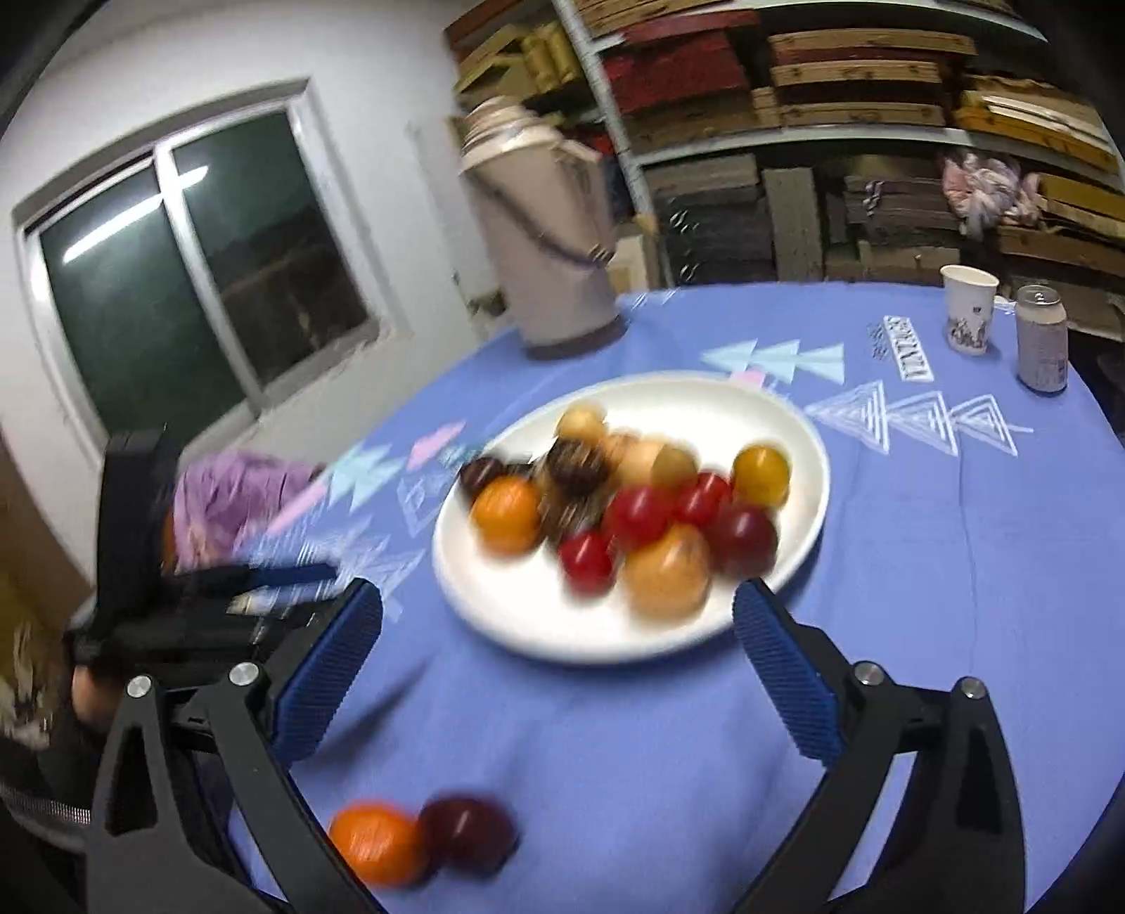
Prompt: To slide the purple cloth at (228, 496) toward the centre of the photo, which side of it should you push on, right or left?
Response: Left

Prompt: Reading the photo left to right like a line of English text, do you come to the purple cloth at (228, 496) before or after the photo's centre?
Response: Before

